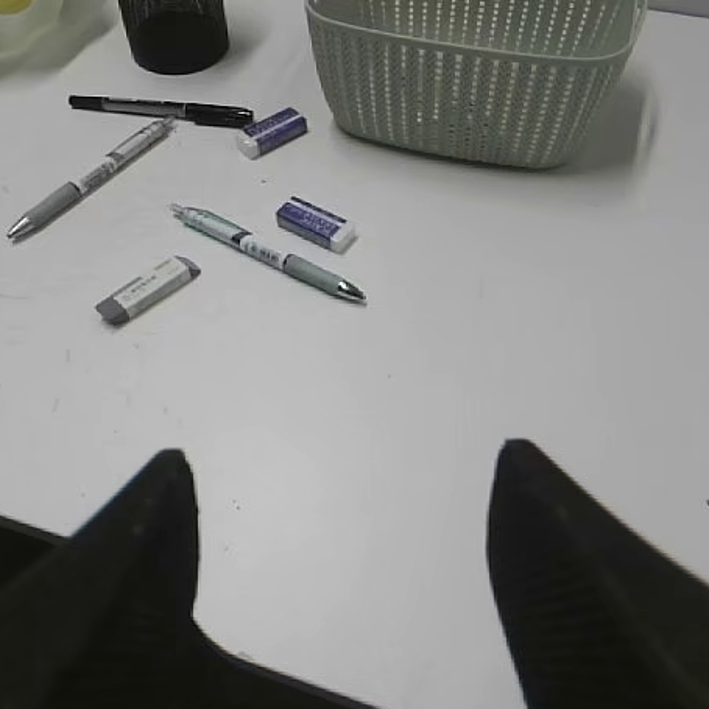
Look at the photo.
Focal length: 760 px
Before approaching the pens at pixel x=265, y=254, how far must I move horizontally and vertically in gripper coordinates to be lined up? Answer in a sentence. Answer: Move the gripper 42 millimetres left and 68 millimetres down.
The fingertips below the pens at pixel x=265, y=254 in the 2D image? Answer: Yes.
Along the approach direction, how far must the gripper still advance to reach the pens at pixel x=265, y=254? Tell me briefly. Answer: About 345 millimetres.
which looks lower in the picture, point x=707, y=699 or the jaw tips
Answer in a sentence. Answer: Point x=707, y=699 is lower in the picture.
